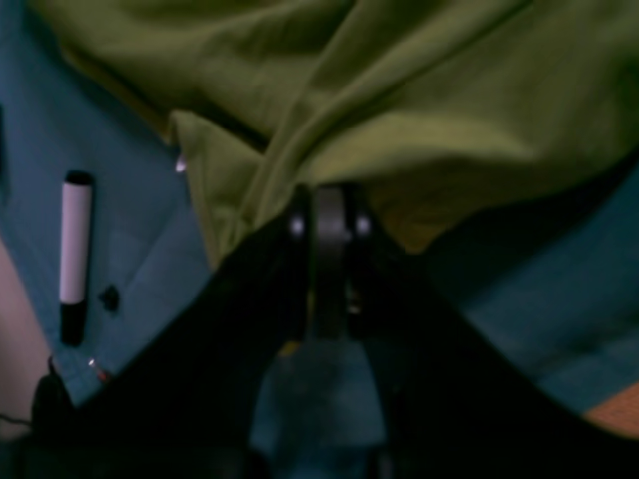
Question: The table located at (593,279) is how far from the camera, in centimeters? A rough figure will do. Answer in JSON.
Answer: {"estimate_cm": 12}

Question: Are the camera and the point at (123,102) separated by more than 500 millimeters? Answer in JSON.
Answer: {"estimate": false}

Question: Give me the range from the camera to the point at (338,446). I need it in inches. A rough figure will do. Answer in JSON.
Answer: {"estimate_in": 8}

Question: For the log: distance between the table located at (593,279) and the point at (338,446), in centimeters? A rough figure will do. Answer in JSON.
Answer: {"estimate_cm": 15}

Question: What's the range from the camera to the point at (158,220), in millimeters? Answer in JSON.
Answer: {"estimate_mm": 235}

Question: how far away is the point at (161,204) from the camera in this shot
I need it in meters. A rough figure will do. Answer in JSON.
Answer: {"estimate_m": 0.23}

